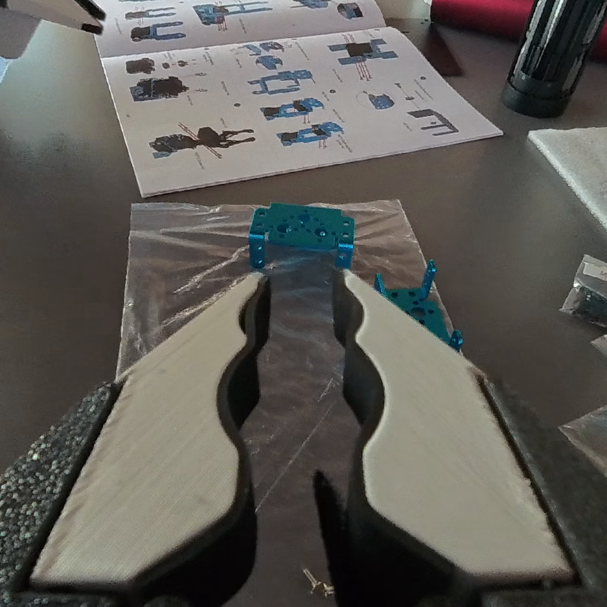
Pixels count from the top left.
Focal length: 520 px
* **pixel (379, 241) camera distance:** 33.0 centimeters
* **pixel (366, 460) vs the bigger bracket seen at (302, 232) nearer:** Pixel (366, 460)
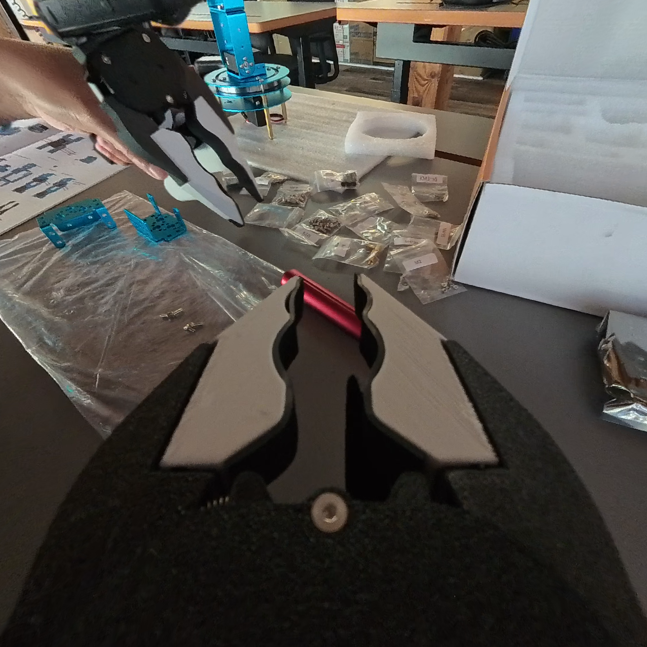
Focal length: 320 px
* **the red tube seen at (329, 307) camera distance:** 23.2 centimeters
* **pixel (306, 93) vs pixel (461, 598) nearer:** Pixel (461, 598)
